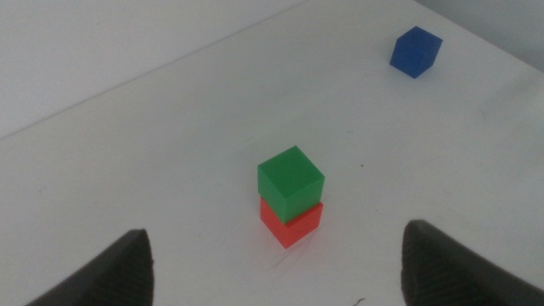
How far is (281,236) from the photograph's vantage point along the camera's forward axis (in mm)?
464

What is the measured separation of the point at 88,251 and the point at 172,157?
159 millimetres

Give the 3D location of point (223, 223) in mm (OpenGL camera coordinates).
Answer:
(-59, -87, -503)

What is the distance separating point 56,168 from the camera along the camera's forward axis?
561 mm

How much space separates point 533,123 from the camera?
0.587 m

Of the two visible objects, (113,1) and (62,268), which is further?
(113,1)

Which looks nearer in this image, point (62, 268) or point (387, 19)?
point (62, 268)

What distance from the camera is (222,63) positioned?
2.261 feet

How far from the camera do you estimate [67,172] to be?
555mm

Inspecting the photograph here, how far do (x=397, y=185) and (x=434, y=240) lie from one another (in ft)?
1.463

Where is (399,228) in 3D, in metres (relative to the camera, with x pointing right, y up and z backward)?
(0.152, -0.090, -0.492)

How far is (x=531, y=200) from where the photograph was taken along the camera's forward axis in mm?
511

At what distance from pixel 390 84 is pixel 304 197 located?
0.317m

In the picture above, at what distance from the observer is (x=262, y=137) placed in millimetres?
587

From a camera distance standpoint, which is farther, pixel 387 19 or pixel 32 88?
pixel 387 19

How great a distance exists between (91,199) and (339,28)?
50.0 cm

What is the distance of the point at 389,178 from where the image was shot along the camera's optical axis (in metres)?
0.537

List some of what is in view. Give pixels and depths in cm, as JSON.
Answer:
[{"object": "small matte green cube", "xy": [291, 180], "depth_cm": 40.5}, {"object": "small matte bright-red cube", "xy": [291, 224], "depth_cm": 43.8}]
